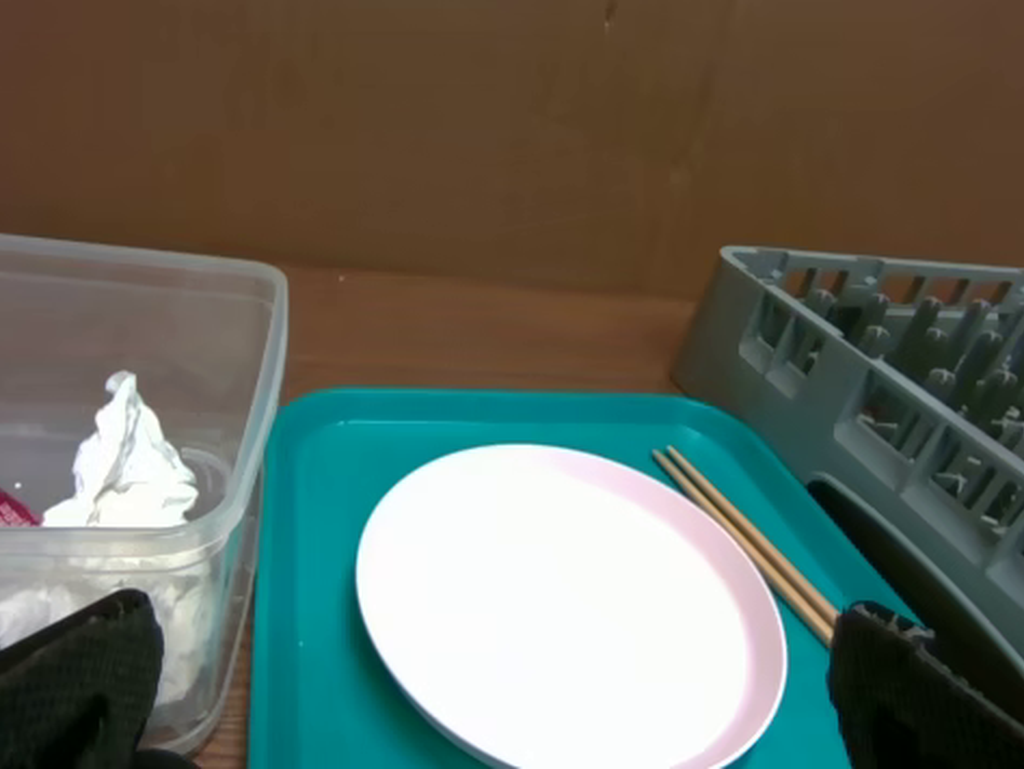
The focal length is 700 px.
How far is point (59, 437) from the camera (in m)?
0.347
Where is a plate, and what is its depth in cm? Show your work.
Location: (571, 616)
Endpoints: (361, 606), (774, 606)
Apparent size = 774 - 361 = 413 px
Physical size ≈ 17.9 cm
Depth = focal length · physical size / apparent size = 700 · 17.9 / 413 = 30.3 cm
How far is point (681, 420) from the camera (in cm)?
46.5
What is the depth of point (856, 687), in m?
0.089
